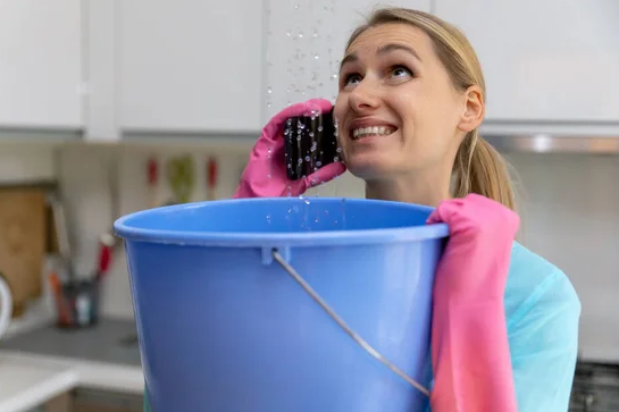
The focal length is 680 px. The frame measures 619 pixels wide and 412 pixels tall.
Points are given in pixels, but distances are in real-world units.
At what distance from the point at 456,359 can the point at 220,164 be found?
63.1 inches

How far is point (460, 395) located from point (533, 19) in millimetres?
1172

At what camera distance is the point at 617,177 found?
71.1 inches

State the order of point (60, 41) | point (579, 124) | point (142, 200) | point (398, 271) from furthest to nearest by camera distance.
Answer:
point (142, 200), point (60, 41), point (579, 124), point (398, 271)

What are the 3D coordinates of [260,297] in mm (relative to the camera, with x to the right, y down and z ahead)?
(-34, 64, 472)

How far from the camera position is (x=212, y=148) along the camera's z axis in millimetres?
2062

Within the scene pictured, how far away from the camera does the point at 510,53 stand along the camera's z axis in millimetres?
1507

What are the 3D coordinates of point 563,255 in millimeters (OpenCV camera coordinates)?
(682, 134, 1842)

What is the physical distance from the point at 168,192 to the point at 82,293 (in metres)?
0.41

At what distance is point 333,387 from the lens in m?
0.49

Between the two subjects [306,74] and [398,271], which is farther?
[306,74]

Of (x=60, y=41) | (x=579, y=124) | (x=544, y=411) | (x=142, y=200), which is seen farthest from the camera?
(x=142, y=200)

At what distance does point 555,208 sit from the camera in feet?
6.06

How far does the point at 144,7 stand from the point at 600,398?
1445 millimetres

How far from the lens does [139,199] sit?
2.15 metres

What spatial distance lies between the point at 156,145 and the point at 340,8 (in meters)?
0.81

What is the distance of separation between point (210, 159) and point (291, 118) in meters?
1.15

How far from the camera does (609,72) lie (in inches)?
58.0

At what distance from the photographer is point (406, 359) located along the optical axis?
0.52 meters

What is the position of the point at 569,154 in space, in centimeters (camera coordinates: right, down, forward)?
(69, -14, 183)

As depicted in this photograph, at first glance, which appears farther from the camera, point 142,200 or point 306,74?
point 142,200

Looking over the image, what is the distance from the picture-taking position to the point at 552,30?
4.87ft

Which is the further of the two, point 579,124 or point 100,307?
point 100,307
